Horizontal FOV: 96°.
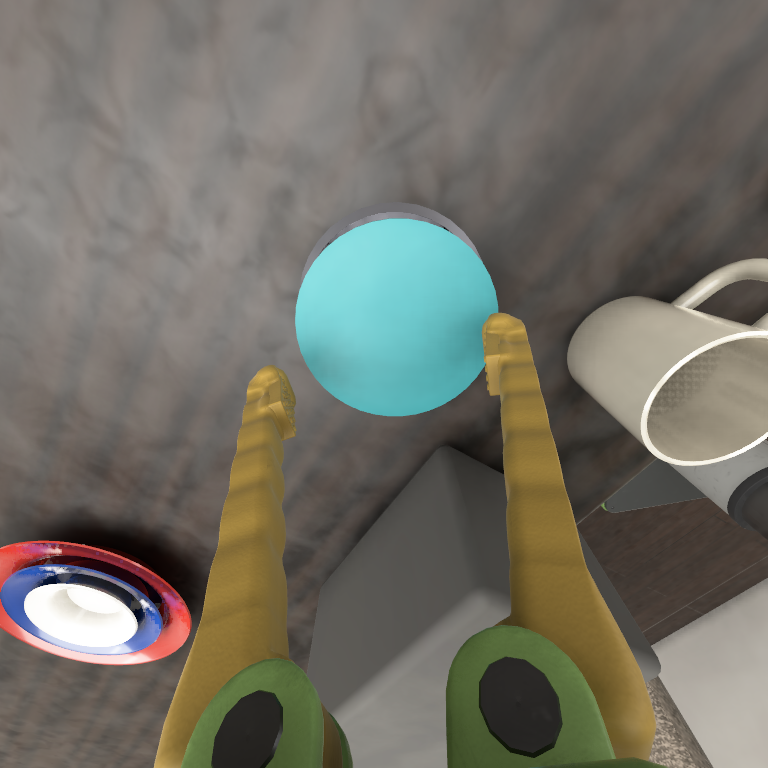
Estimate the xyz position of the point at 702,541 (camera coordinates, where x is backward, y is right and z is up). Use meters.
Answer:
(-1.439, 1.336, -0.660)

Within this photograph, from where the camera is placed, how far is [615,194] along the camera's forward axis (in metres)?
0.20

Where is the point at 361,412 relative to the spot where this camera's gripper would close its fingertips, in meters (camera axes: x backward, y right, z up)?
(-0.095, -0.018, -0.033)

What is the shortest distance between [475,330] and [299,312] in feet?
0.31

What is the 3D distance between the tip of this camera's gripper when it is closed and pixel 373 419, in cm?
10.6

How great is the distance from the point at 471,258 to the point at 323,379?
0.336 ft

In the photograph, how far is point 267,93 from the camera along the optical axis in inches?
7.11

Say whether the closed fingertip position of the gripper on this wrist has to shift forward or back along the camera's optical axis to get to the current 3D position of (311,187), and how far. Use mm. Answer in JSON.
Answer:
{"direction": "forward", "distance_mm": 27}

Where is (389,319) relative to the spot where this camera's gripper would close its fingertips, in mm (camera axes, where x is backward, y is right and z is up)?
(-8, 3, 23)

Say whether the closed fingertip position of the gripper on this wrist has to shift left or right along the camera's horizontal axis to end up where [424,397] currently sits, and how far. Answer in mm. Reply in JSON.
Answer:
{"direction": "right", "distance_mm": 24}

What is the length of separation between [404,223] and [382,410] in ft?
0.34

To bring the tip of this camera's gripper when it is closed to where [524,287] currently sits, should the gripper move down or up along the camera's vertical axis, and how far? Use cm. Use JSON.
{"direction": "up", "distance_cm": 5.3}

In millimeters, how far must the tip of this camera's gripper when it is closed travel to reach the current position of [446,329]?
39

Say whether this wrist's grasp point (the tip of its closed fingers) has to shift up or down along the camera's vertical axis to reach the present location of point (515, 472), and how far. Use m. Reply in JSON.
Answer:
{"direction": "down", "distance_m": 0.031}

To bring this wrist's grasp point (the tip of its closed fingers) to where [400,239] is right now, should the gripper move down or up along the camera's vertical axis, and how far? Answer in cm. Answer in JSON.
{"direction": "up", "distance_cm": 5.8}

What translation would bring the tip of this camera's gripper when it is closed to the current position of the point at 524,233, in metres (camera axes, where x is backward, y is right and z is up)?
(-0.039, 0.087, 0.082)

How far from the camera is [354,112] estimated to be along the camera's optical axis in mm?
184

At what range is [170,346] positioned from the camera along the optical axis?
243 mm

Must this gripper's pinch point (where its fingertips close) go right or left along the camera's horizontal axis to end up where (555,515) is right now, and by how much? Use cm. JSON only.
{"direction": "right", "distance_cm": 3.2}

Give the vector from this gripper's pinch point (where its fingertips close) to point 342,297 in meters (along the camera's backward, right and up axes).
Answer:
(-0.003, -0.022, 0.033)
